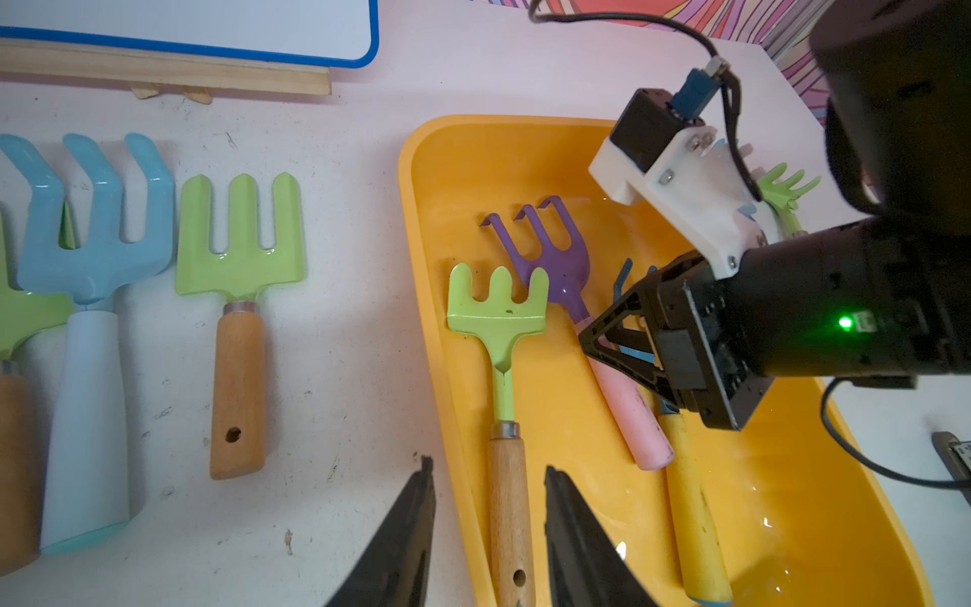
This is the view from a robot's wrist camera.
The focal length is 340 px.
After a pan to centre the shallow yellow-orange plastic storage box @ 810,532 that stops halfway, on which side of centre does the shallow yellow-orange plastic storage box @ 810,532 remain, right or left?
Right.
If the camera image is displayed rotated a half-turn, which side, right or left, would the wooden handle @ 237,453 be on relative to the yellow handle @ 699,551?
Right.
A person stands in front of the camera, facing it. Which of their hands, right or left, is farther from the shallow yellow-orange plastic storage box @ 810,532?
Right.
